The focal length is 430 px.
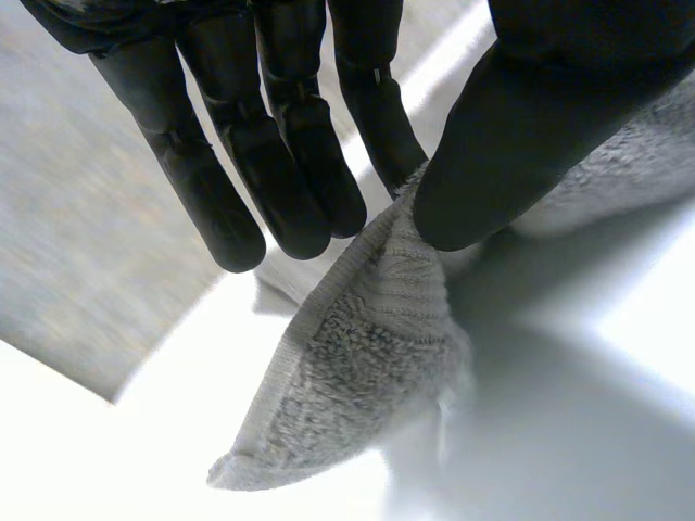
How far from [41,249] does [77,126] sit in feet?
0.580

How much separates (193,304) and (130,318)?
92 mm

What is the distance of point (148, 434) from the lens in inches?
19.79

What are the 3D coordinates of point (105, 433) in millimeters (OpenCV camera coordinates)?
(-330, 231, 575)

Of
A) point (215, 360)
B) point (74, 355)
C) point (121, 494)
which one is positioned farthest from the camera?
point (74, 355)

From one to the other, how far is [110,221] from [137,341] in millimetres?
184

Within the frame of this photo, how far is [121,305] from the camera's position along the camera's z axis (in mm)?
633

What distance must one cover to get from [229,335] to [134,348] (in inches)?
7.91

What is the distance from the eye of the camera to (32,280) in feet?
1.935

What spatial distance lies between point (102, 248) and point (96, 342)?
143mm

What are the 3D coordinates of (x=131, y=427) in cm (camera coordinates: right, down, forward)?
(-30.1, 22.7, 58.8)

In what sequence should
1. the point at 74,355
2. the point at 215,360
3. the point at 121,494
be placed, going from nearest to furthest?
the point at 121,494 < the point at 215,360 < the point at 74,355

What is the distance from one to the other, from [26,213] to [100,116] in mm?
165

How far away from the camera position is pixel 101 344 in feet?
2.077

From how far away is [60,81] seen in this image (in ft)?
1.835

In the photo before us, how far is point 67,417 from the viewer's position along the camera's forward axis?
0.549 metres

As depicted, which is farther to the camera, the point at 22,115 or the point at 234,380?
the point at 22,115

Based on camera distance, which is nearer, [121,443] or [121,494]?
[121,494]

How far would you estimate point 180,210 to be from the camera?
63.6cm

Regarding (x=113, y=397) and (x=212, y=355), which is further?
(x=113, y=397)

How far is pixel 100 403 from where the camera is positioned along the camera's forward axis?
62.5 cm

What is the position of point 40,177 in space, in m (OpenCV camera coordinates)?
(-0.417, -0.118, 0.571)

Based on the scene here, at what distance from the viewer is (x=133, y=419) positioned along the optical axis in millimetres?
614
